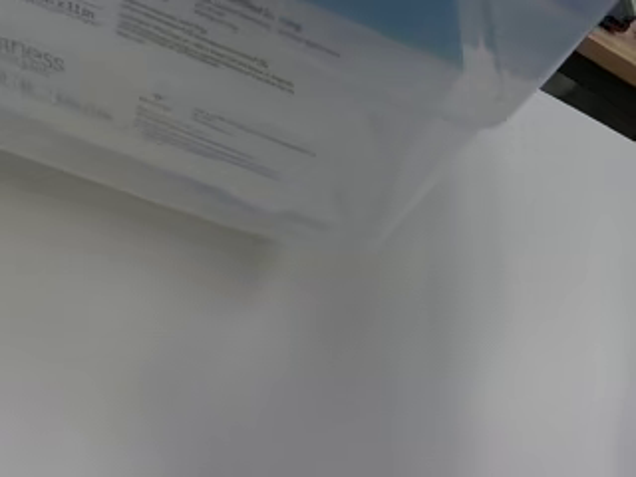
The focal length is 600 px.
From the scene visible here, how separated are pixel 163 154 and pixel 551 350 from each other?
0.247 m

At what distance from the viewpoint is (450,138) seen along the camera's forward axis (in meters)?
0.212

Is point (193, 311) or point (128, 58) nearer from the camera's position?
point (128, 58)

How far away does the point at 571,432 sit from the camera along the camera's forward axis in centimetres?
32.0

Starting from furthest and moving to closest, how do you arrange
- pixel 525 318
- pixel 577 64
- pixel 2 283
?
pixel 577 64 > pixel 525 318 > pixel 2 283

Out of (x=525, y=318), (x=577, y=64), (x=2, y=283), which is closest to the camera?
(x=2, y=283)

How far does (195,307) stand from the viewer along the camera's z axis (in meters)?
0.281

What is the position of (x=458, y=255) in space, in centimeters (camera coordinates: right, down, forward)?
(8.6, 1.1, 37.8)

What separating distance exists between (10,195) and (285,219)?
0.422 ft

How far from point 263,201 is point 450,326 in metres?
0.137

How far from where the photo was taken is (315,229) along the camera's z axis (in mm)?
275

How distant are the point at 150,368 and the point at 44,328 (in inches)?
1.78

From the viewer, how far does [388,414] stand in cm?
28.4

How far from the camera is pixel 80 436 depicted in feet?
0.745

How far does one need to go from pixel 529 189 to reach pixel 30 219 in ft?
1.122

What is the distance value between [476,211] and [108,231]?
0.795 feet

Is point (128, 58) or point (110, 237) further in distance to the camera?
point (110, 237)

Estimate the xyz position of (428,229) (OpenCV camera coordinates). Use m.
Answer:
(0.068, -0.006, 0.382)

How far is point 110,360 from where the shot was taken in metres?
0.250

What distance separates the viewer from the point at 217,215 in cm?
27.9

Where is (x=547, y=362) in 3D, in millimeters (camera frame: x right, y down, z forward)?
(129, 71, 346)

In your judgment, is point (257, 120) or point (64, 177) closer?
point (257, 120)

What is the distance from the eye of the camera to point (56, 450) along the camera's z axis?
22.1 cm
